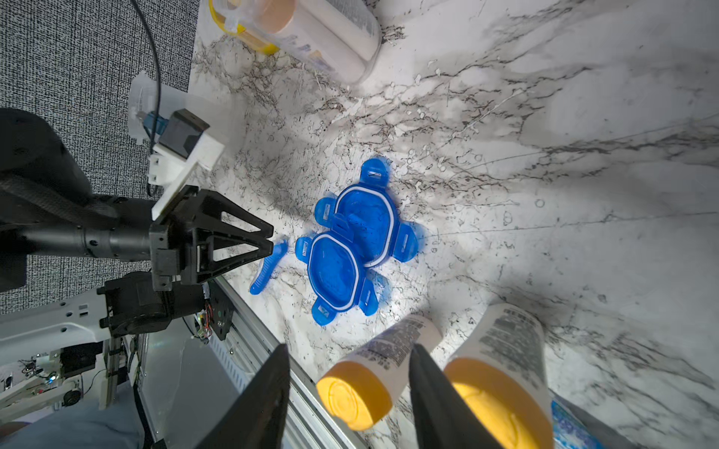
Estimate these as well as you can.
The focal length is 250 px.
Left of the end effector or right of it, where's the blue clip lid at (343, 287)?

left

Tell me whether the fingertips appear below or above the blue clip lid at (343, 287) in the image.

below

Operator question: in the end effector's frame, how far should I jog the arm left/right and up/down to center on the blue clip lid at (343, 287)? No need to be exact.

1 cm to the left; 11 cm down

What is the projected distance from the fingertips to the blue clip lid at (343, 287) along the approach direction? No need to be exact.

16 cm

